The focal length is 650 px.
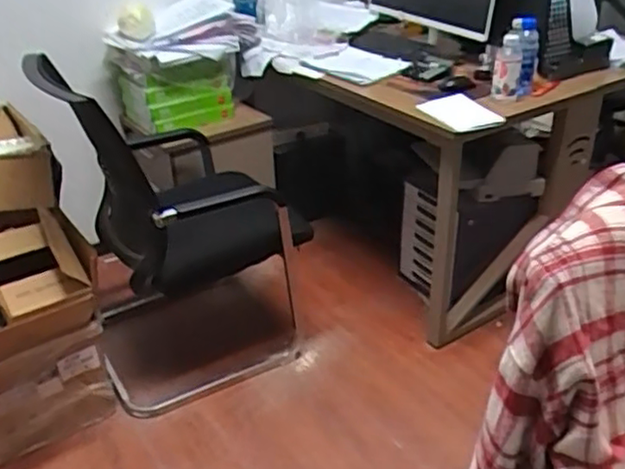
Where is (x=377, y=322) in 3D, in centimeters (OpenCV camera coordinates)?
(20.4, 27.7, 203.8)

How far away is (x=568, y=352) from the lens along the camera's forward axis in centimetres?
77.1

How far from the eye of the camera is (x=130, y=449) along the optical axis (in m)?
1.63

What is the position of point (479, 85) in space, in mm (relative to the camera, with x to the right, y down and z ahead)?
(449, -400, 1748)

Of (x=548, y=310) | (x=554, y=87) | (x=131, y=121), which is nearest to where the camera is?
(x=548, y=310)

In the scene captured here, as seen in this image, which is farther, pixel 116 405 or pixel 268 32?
pixel 268 32

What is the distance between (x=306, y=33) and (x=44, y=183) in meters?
0.94

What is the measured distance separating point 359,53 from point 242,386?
1.04m

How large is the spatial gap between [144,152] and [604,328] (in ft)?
4.91

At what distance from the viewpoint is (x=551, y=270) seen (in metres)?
0.80

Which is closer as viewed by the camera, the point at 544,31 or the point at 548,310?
the point at 548,310

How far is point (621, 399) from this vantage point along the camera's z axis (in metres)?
0.88

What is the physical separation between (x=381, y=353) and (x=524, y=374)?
1.13m

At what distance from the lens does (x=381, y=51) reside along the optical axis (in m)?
1.90

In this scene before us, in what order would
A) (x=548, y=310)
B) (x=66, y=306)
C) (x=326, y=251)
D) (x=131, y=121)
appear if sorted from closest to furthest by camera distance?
(x=548, y=310) → (x=66, y=306) → (x=131, y=121) → (x=326, y=251)

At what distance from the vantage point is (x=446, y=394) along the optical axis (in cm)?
182.6

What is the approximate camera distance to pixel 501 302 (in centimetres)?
193.8

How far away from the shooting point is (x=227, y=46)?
6.373ft

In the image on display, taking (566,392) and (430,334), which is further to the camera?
(430,334)

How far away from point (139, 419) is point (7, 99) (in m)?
0.95

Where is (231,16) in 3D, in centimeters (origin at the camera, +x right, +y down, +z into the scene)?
(-24.1, -65.2, 194.7)

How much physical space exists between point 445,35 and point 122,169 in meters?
1.03

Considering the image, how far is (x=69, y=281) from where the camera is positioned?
58.83 inches
